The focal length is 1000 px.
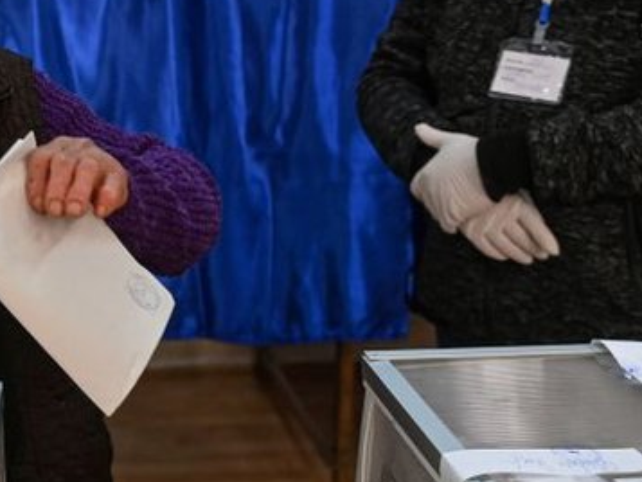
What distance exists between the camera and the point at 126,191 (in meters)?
0.89

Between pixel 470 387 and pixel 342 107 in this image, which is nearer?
pixel 470 387

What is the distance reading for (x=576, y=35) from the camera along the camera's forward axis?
1363 mm

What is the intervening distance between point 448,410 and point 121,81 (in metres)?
1.51

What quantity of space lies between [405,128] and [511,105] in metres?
0.15

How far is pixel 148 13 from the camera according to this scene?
2176 mm

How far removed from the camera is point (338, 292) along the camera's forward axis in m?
2.37

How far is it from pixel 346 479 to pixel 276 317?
41cm

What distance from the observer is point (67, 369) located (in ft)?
2.67

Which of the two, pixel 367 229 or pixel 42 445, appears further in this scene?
pixel 367 229

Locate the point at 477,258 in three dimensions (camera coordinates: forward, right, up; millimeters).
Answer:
(1471, 210, -22)

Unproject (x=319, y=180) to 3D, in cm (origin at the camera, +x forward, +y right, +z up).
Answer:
(231, -1, 14)

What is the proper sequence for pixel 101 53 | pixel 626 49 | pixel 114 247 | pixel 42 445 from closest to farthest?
pixel 114 247 < pixel 42 445 < pixel 626 49 < pixel 101 53

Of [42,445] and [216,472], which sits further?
[216,472]

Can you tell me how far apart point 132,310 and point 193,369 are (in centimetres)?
226

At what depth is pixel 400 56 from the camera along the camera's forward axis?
155cm

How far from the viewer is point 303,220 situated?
2.33 meters

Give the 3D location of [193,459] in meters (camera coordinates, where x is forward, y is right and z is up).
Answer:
(2.60, -0.33, -0.56)

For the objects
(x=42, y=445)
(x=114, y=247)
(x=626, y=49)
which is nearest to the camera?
(x=114, y=247)

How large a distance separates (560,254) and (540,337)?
12cm

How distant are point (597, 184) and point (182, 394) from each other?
73.8 inches

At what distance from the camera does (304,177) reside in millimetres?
2312

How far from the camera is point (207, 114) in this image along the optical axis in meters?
2.27
